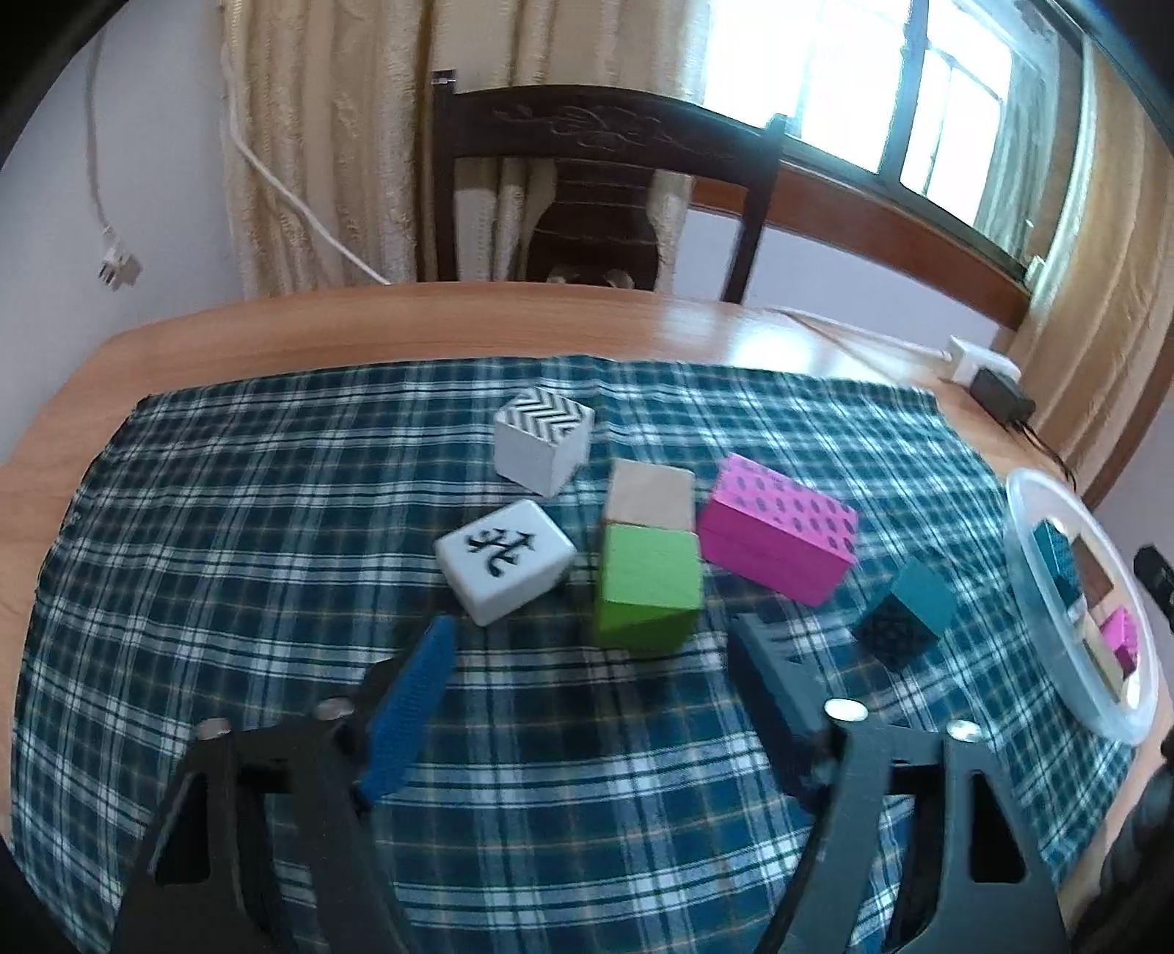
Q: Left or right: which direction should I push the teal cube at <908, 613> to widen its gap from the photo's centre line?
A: right
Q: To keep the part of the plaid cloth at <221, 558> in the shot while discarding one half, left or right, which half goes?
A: right
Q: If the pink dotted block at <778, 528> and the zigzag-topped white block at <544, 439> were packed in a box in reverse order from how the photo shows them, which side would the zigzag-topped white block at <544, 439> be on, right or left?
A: right
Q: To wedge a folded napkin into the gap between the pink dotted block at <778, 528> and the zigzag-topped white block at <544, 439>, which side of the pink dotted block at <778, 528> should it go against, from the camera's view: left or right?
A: left
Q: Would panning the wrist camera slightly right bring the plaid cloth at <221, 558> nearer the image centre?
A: no
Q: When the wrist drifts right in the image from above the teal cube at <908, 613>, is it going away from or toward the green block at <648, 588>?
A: away from
